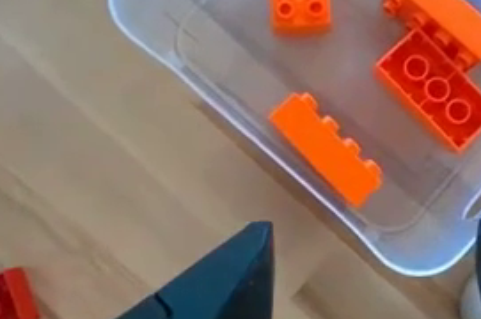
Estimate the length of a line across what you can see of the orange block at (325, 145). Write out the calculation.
Actual span ≈ 6.3 cm
Edges: (284, 102), (370, 192)
Span in the image = √((370 − 284)² + (192 − 102)²) = 124 px
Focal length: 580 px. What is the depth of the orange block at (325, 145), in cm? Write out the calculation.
Distance = focal length × actual span ÷ span in the image = 580 × 6.3 ÷ 124 = 29.5 cm
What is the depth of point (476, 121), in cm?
32.0
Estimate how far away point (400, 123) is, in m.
0.335
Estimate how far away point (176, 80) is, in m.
0.331
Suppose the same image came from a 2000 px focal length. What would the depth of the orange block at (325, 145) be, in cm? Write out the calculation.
Distance = focal length × actual span ÷ span in the image = 2000 × 6.3 ÷ 124 = 101.6 cm
